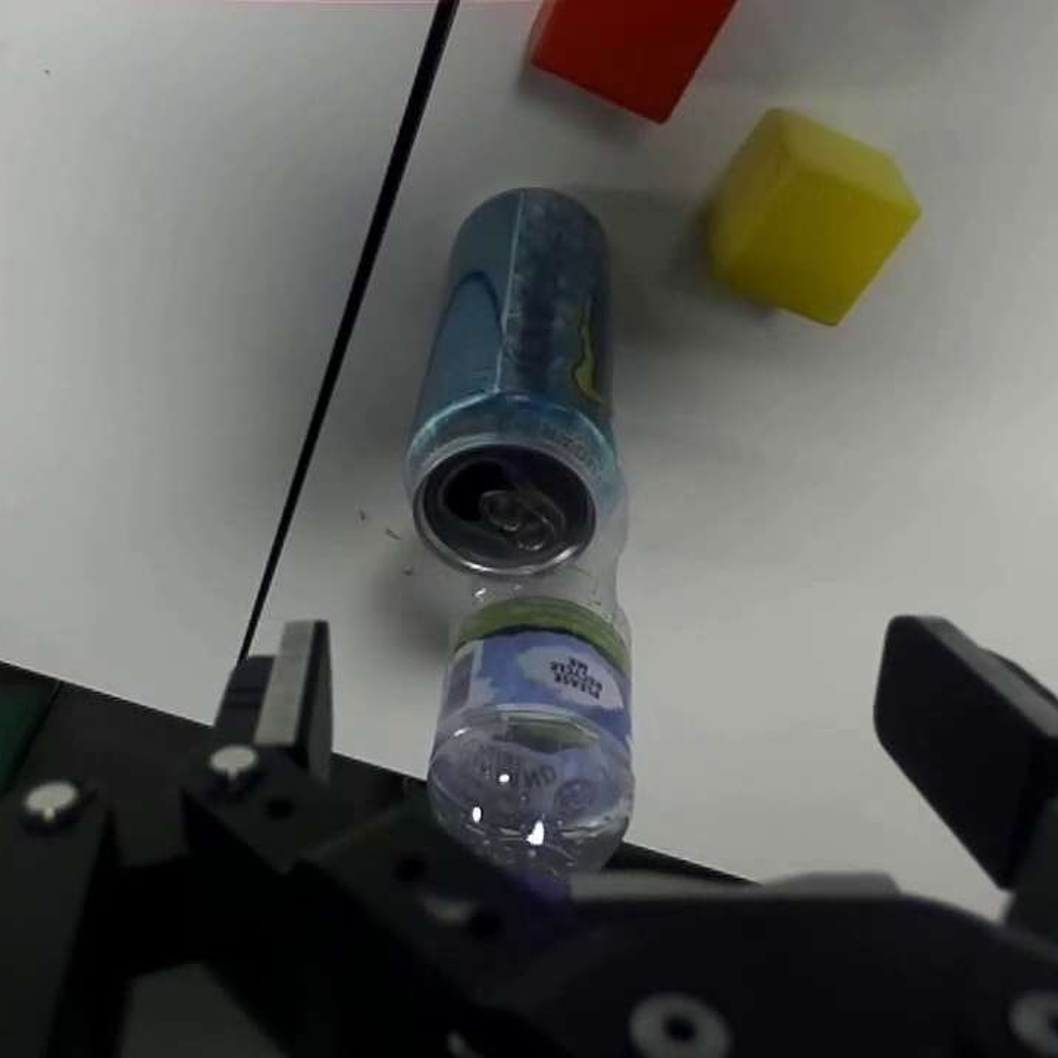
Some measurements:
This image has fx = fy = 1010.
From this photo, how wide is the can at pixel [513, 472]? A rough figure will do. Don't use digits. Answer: Two inches
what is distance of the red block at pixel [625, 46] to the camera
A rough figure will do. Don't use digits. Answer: Twelve inches
